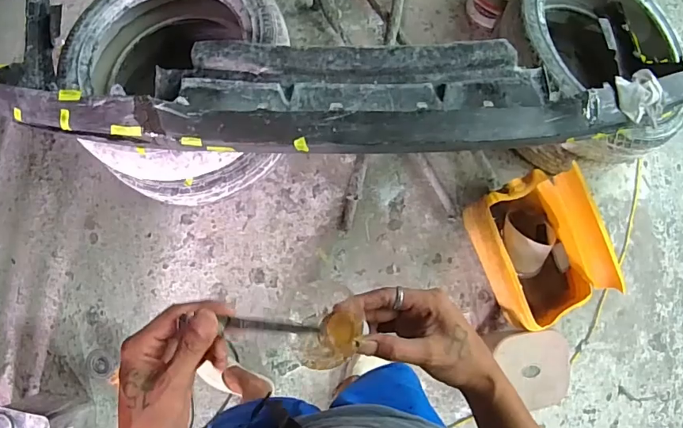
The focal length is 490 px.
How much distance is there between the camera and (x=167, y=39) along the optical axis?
5.051 feet

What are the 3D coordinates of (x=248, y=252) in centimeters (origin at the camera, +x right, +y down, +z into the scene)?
(-28.4, 11.6, 146.1)

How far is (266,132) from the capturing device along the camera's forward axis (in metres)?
0.802

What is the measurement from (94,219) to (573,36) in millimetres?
1851

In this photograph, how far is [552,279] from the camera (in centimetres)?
140.1

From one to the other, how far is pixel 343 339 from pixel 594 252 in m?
1.083

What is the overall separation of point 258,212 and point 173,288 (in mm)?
358

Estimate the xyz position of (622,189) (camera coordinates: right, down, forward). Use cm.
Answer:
(103.9, -12.0, 157.7)

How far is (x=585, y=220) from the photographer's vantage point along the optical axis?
1.190 meters

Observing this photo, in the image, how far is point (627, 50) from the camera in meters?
1.256

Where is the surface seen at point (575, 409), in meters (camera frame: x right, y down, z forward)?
(0.817, 0.618, 1.416)

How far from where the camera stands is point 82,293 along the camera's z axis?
1.414 m

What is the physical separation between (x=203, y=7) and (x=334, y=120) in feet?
2.632

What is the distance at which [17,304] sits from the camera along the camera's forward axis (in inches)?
55.34

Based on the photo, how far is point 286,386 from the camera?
1384 millimetres

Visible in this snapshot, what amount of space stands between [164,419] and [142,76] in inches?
62.23

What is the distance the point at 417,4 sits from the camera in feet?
5.549
